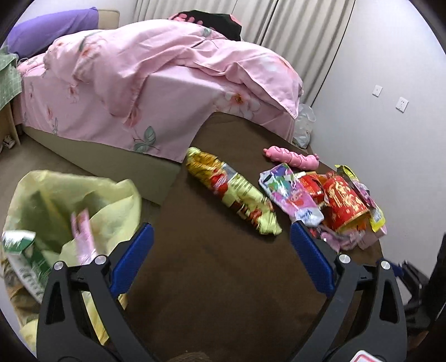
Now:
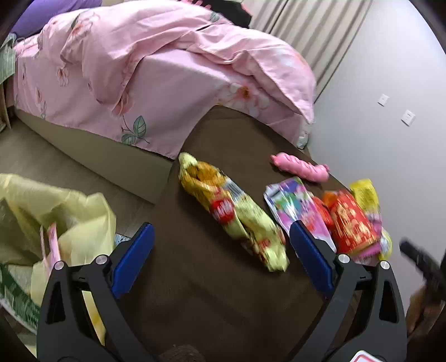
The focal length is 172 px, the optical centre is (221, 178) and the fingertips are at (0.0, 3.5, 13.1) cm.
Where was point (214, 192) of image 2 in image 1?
[213, 171]
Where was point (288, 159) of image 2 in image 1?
[278, 150]
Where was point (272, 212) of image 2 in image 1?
[266, 192]
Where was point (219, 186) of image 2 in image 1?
[217, 168]
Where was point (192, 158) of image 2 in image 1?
[196, 149]
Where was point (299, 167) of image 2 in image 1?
[289, 156]
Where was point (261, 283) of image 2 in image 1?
[257, 244]
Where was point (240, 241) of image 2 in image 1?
[234, 208]
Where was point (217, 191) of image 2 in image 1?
[215, 170]
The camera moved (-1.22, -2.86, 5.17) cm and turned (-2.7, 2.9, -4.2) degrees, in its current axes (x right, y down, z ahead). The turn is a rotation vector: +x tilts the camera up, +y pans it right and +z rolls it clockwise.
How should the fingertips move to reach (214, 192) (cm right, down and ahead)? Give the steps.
Same point in image 1: (213, 171)
Lens distortion: small
Corrected for the turn = (213, 171) rotated by (2.7, -2.9, 4.2) degrees = (205, 162)
Disparity in y = 162 - 192 = -30 px
Pixels from centre = 162 - 178 = -16 px
Depth = (focal length × move down - pixels from centre × move ahead) / disparity = (172 × (-2.86) - (-16) × 5.17) / (-30) = (-491.92 - (-82.72)) / (-30) = -409.2 / (-30) = 13.6 cm
Right of the camera = (x - centre x) × depth / focal length = (214 - 221) × 13.6 / 172 = -0.6 cm
Down from the camera = (y - centre y) × depth / focal length = (192 - 178) × 13.6 / 172 = 1.1 cm
From the fingertips = (right, down, depth) - fingertips = (-0.6, 1.1, 13.6) - (0.0, 3.5, 13.1) = (-0.6, -2.4, 0.5) cm
If I closed now, would that point be between the fingertips? no
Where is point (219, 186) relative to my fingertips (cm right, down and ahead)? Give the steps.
Same point in image 1: (217, 168)
Lens distortion: small
Corrected for the turn = (217, 168) rotated by (2.7, -2.9, 4.2) degrees = (209, 159)
Disparity in y = 159 - 186 = -27 px
Pixels from centre = 159 - 178 = -19 px
Depth = (focal length × move down - pixels from centre × move ahead) / disparity = (172 × (-2.86) - (-19) × 5.17) / (-27) = (-491.92 - (-98.23)) / (-27) = -393.69 / (-27) = 14.6 cm
Right of the camera = (x - centre x) × depth / focal length = (219 - 221) × 14.6 / 172 = -0.2 cm
Down from the camera = (y - centre y) × depth / focal length = (186 - 178) × 14.6 / 172 = 0.7 cm
From the fingertips = (right, down, depth) - fingertips = (-0.2, 0.7, 14.6) - (0.0, 3.5, 13.1) = (-0.2, -2.8, 1.5) cm
If I closed now, would that point be between the fingertips? no
